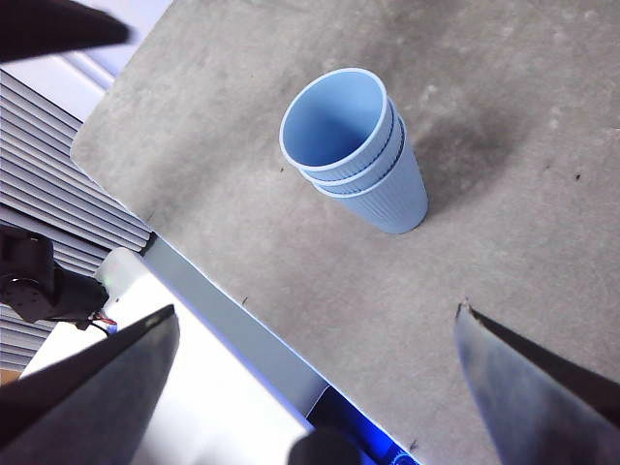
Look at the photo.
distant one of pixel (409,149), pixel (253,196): Pixel (253,196)
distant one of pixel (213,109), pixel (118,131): Pixel (118,131)
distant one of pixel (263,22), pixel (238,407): Pixel (263,22)
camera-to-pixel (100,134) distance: 756 mm
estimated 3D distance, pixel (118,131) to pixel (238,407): 522 mm
